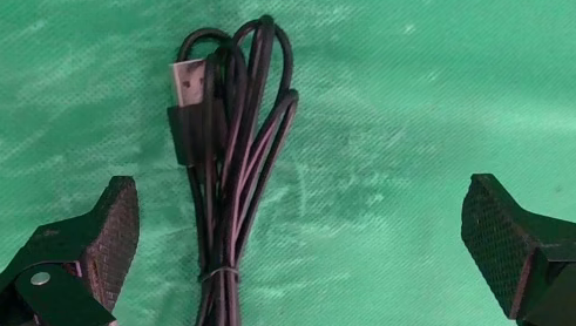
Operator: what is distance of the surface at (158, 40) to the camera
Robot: roughly 15.5 centimetres
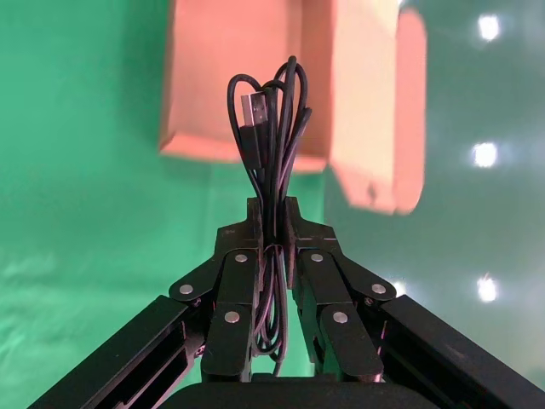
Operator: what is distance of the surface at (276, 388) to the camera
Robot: roughly 6.5 centimetres
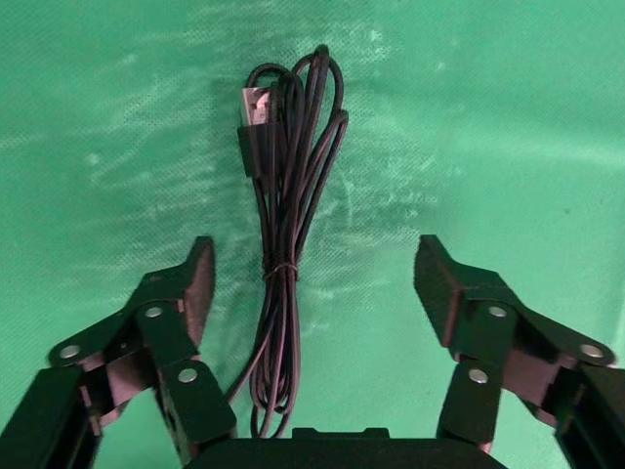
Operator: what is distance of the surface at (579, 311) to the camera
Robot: roughly 21.7 centimetres
